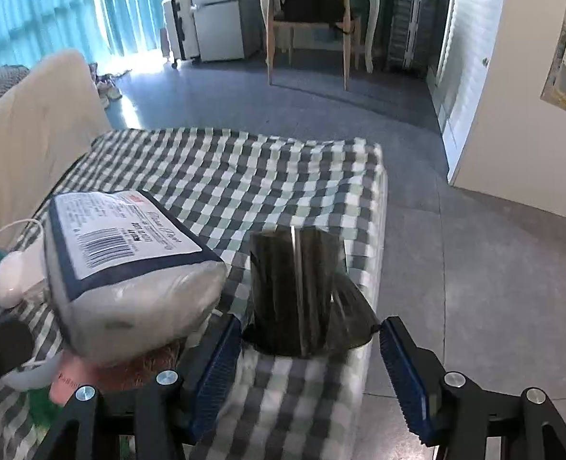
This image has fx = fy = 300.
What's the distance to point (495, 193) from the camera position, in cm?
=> 88.6
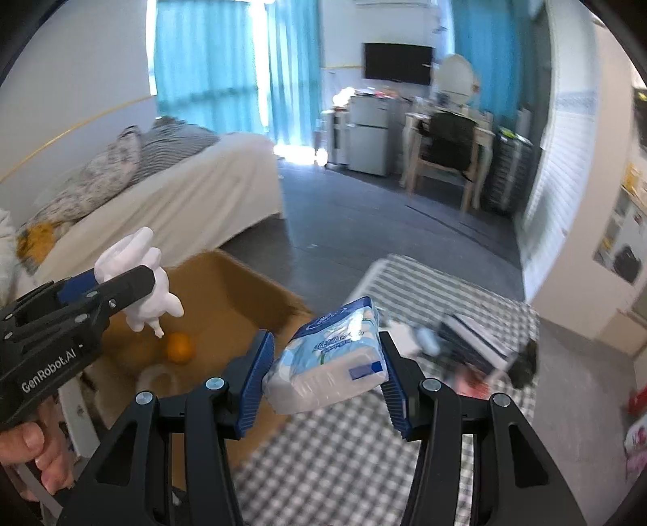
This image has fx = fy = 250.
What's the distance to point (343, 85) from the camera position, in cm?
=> 217.6
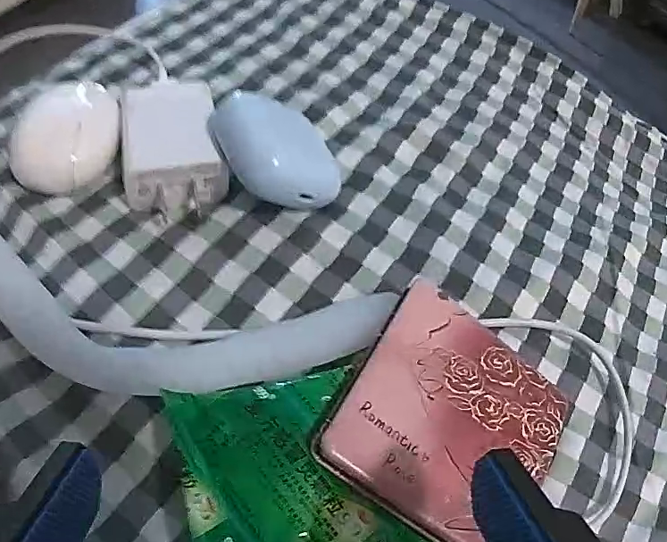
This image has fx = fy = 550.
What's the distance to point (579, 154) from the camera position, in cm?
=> 25.8
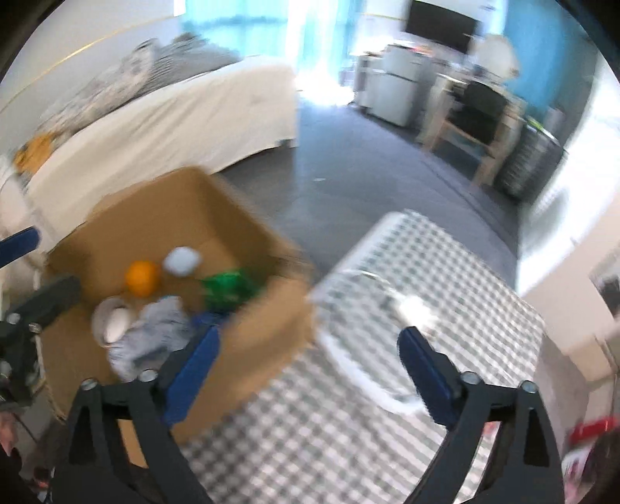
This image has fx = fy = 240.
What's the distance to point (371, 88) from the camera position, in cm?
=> 180.1
